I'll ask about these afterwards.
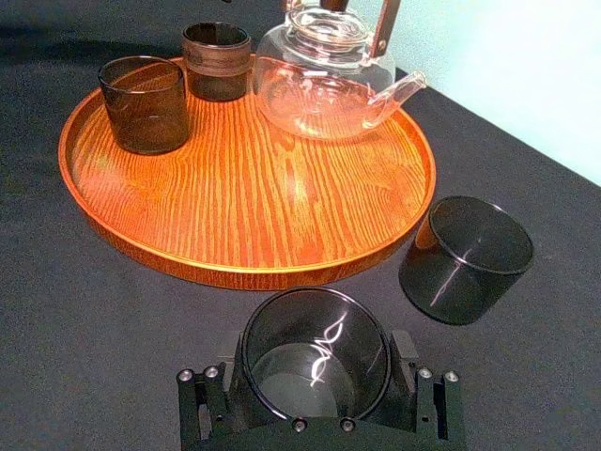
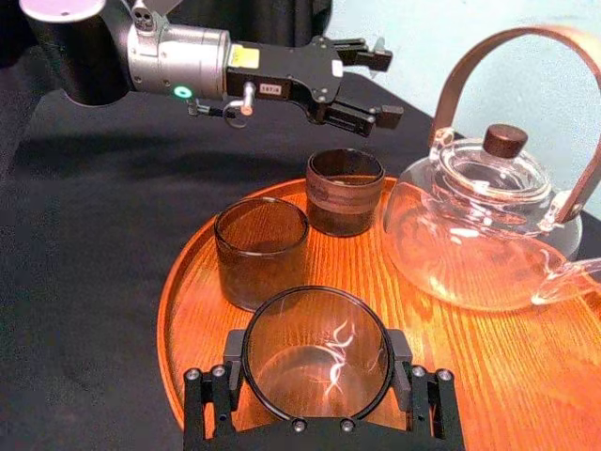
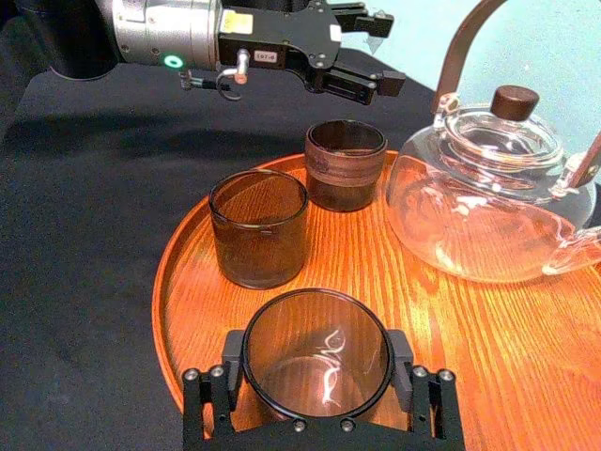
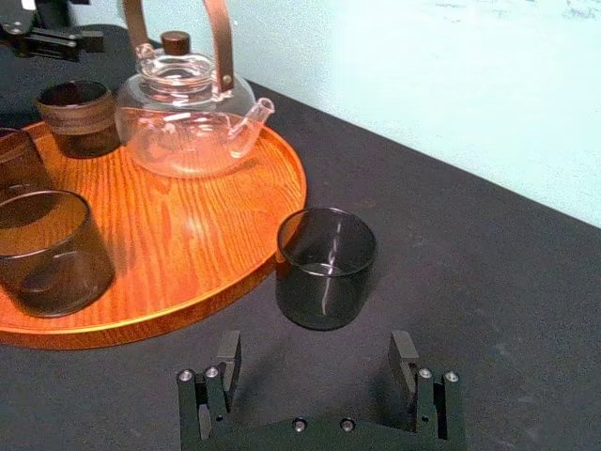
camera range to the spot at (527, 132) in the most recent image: 368 mm
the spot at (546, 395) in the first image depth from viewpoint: 217 mm
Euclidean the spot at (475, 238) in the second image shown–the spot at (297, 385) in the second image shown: 158 mm
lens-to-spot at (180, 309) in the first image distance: 227 mm
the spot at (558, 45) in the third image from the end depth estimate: 412 mm
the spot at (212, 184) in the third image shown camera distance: 371 mm
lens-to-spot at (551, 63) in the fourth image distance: 328 mm
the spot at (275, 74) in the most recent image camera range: 560 mm
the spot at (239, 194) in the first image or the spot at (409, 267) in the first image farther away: The spot at (239, 194) in the first image
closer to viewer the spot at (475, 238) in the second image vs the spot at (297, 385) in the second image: The spot at (297, 385) in the second image
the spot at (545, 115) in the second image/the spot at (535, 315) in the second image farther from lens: The spot at (545, 115) in the second image
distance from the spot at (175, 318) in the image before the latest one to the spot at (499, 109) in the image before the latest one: 254 mm
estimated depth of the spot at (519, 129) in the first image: 439 mm
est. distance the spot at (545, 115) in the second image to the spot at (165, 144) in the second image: 480 mm
